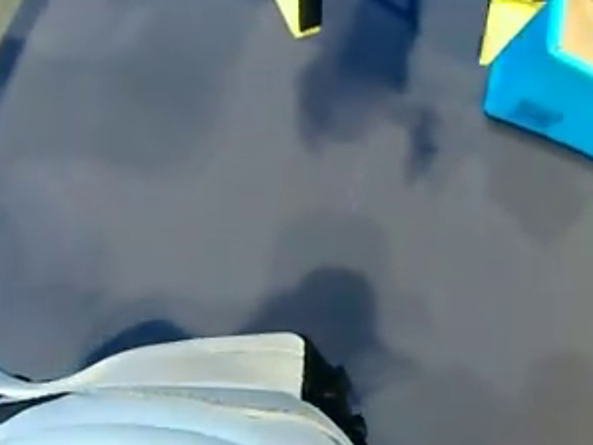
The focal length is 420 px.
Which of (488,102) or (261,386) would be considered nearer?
(261,386)

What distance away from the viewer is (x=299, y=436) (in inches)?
3.19

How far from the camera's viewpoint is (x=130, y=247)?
0.40 m

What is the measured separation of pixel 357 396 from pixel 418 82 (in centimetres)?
30.3

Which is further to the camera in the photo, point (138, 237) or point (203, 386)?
point (138, 237)

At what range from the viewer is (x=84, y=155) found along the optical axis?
0.41m

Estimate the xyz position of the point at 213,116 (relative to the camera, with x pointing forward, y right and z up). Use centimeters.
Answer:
(39.8, -8.2, 10.6)

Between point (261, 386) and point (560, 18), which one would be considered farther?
point (560, 18)

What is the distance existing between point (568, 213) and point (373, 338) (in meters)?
0.23

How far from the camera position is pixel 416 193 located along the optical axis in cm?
36.7

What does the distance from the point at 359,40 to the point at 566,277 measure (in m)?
0.31

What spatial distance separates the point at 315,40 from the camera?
39.4cm

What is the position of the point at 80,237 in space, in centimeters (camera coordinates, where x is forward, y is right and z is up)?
(40.6, -23.0, -0.1)

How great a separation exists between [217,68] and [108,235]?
0.637 ft

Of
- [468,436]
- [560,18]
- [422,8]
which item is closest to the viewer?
[560,18]

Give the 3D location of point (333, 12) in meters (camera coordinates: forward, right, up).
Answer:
(0.396, 0.025, 0.219)

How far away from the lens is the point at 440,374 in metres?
0.35

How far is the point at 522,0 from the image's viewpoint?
0.436ft

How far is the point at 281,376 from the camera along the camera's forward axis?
0.391 ft

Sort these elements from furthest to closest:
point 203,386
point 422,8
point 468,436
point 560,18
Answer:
point 422,8, point 468,436, point 560,18, point 203,386

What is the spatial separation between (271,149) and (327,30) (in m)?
0.14

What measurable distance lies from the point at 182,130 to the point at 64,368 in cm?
27.8

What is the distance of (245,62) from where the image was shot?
40.0cm
